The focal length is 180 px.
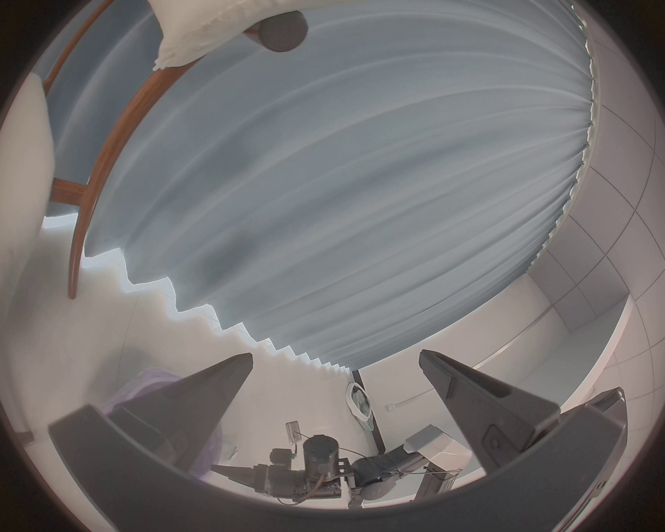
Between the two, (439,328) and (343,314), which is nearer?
(343,314)

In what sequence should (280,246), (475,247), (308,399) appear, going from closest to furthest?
(280,246) → (475,247) → (308,399)

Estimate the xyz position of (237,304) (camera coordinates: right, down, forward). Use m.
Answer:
(-0.360, 0.143, 0.618)

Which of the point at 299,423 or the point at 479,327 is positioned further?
the point at 479,327

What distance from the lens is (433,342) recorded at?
1.778 metres

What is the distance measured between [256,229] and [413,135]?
1.500 ft

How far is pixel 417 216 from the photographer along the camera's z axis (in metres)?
0.543

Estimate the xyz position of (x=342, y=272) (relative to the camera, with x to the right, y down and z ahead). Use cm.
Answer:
(3.1, 1.8, 58.7)

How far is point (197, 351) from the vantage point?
20.67 inches

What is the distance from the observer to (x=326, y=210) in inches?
16.17

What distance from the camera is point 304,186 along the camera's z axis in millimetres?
398

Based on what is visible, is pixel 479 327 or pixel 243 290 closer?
pixel 243 290

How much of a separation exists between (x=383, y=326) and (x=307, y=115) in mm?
1112

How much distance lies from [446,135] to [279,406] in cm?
125.2

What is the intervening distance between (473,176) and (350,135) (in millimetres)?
474

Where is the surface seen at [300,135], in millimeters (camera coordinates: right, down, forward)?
(-59, -237, 276)

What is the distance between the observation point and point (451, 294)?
103.3cm

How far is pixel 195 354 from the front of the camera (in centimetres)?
51.2

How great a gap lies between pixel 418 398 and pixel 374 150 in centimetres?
224.2

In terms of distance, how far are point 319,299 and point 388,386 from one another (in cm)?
173.7

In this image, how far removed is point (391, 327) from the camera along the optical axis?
1.128m

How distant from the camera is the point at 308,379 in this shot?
3.652ft

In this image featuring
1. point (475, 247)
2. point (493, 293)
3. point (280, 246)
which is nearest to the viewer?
point (280, 246)
